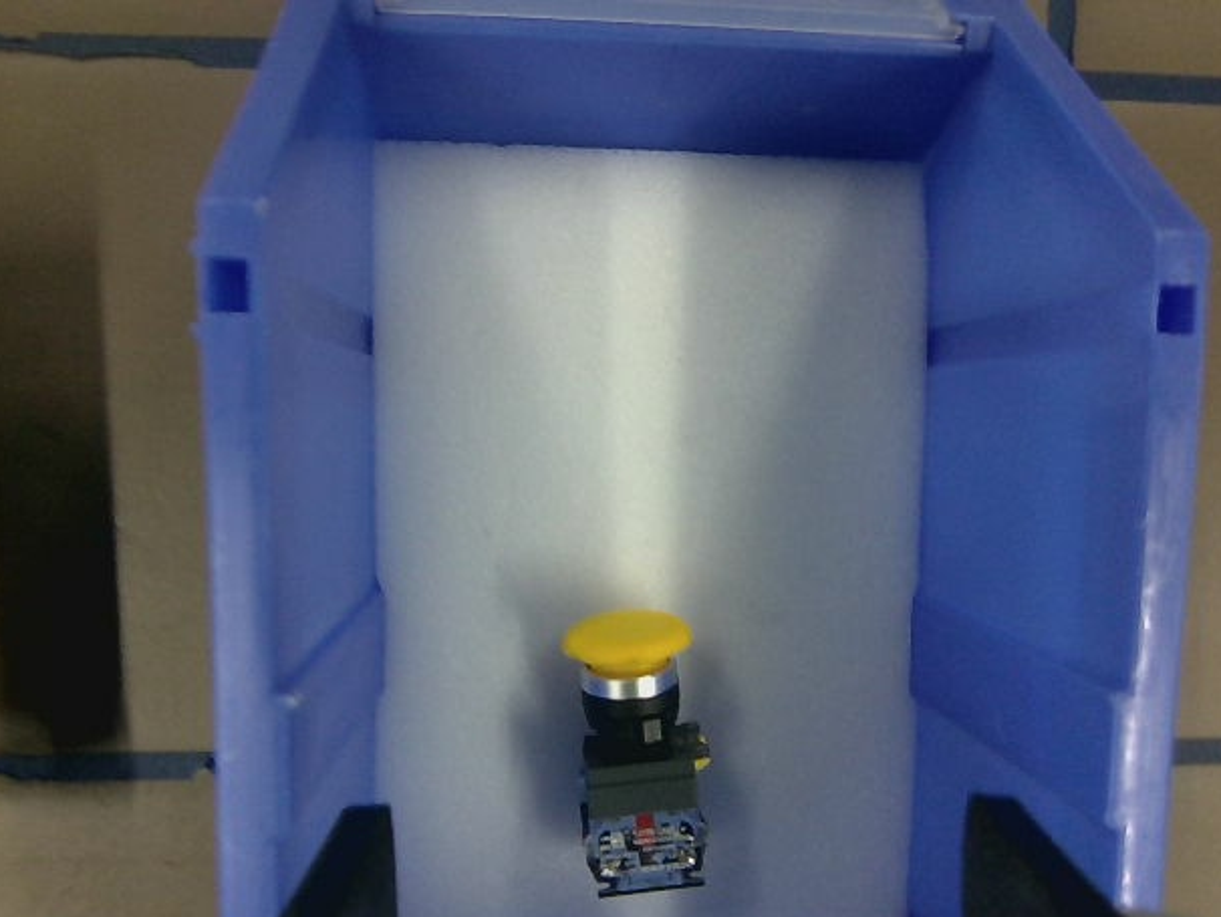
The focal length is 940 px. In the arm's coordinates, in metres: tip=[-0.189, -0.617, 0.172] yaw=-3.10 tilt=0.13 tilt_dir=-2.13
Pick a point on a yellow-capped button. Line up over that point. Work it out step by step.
Yellow-capped button: pixel (615, 643)
Spot straight below the gripper: (618, 680)
Offset right in the picture ≈ 0.000 m
Offset up in the picture ≈ 0.009 m
Picture right, in the arm's axes = (cos(yaw), sin(yaw)) = (cos(-3.10), sin(-3.10)) = (-0.999, -0.042)
Picture up, in the arm's axes = (-sin(yaw), cos(yaw)) = (0.042, -0.999)
Move = offset right × picture right + offset up × picture up = 0.000 × (-0.999, -0.042) + 0.009 × (0.042, -0.999) = (0.000, -0.009) m
New position = tip + move = (-0.189, -0.617) + (0.000, -0.009) = (-0.189, -0.626) m
Length of the move = √(0.000² + (-0.009)²) = 0.009 m
Lined up before moving (within 0.02 m)? 0.009 < 0.02, so yes
